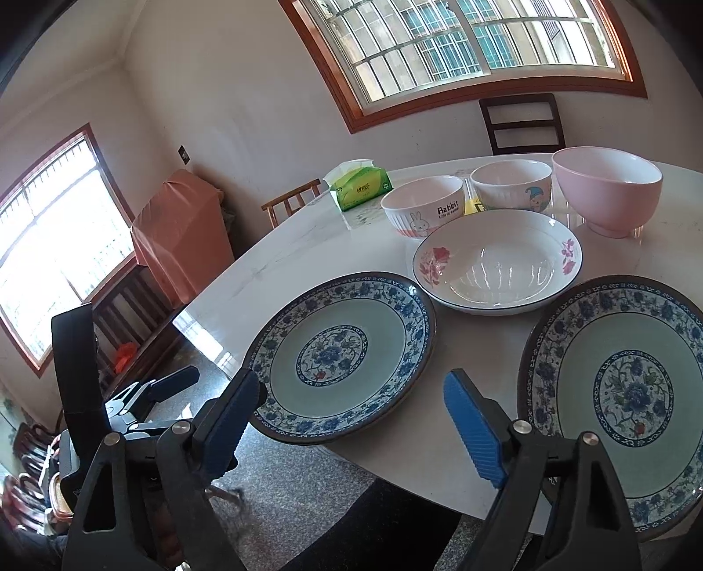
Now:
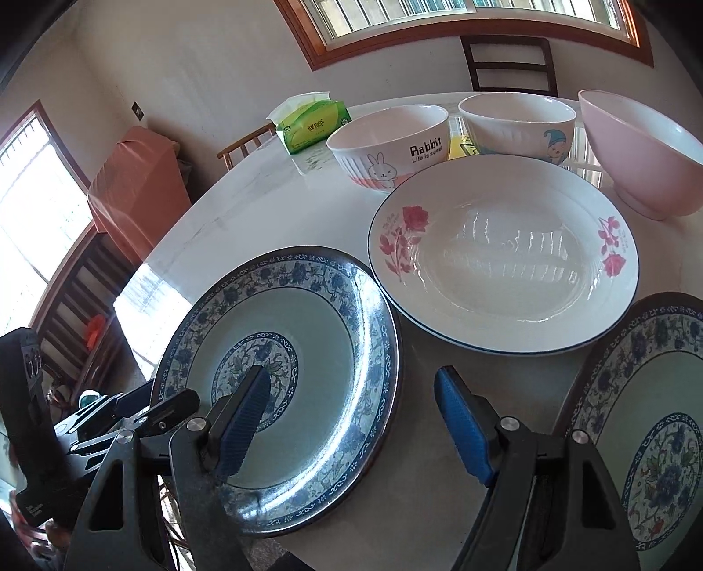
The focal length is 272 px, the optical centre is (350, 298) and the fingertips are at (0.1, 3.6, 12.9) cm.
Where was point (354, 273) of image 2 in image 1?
[405, 285]
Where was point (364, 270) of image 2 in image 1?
[411, 282]
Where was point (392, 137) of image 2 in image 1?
[425, 201]
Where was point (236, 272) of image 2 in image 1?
[315, 289]
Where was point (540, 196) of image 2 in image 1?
[522, 235]
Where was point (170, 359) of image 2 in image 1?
[259, 344]
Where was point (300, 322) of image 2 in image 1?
[367, 318]
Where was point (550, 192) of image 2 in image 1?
[530, 231]
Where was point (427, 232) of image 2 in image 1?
[449, 263]
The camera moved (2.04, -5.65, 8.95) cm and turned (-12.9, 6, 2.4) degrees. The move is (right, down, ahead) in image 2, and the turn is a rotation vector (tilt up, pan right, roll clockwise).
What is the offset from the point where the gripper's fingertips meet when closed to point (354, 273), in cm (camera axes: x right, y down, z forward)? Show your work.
In image 1: (405, 285)
Lens distortion: small
Without the rotation = (405, 285) rotated by (12.9, -6, -2.4) degrees = (375, 221)
Parallax in y = 221 - 273 = -52 px
Pixels from centre = 221 - 298 = -77 px
Depth = (focal length * move down - pixels from centre * move ahead) / parallax = (272 * (-5.65) - (-77) * 8.95) / (-52) = (-1536.8 - (-689.15)) / (-52) = -847.65 / (-52) = 16.3 cm
Right of the camera = (x - centre x) * depth / focal length = (354 - 350) * 16.3 / 272 = 0.2 cm
Down from the camera = (y - centre y) * depth / focal length = (273 - 298) * 16.3 / 272 = -1.5 cm
From the fingertips = (right, down, depth) - fingertips = (0.2, -1.5, 16.3) - (0.1, 3.6, 12.9) = (0.1, -5.1, 3.4) cm
Would closing now pinch that exact spot? no
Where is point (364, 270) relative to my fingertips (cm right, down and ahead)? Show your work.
In image 1: (411, 282)
Lens distortion: small
Without the rotation = (411, 282) rotated by (12.9, -6, -2.4) degrees = (381, 217)
Parallax in y = 217 - 270 = -53 px
Pixels from centre = 217 - 298 = -81 px
Depth = (focal length * move down - pixels from centre * move ahead) / parallax = (272 * (-5.65) - (-81) * 8.95) / (-53) = (-1536.8 - (-724.95)) / (-53) = -811.85 / (-53) = 15.3 cm
Right of the camera = (x - centre x) * depth / focal length = (364 - 350) * 15.3 / 272 = 0.8 cm
Down from the camera = (y - centre y) * depth / focal length = (270 - 298) * 15.3 / 272 = -1.6 cm
From the fingertips = (right, down, depth) - fingertips = (0.8, -1.6, 15.3) - (0.1, 3.6, 12.9) = (0.7, -5.2, 2.4) cm
Would closing now pinch that exact spot? no
